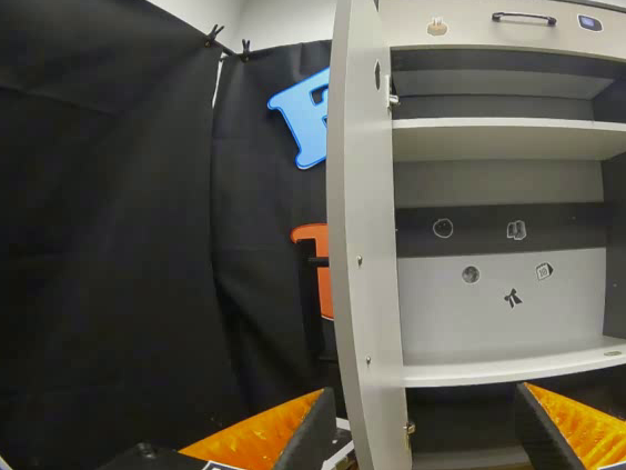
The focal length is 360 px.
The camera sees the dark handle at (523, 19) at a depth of 44.2 cm.
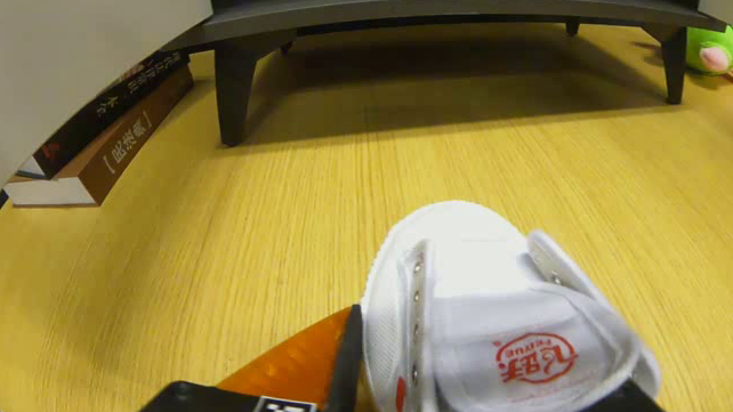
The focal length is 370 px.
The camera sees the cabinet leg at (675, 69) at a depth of 24.5 cm.
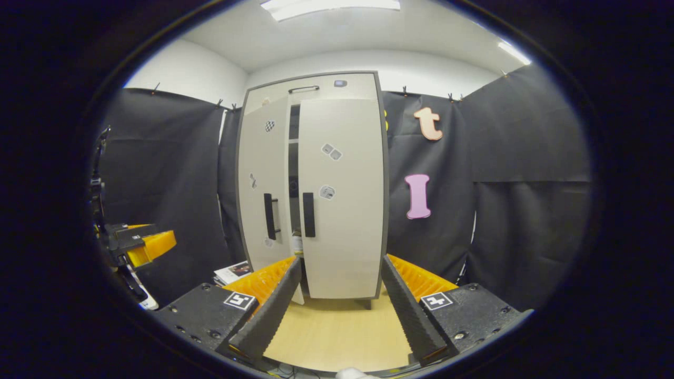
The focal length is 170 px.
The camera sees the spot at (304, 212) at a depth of 44.6 cm.
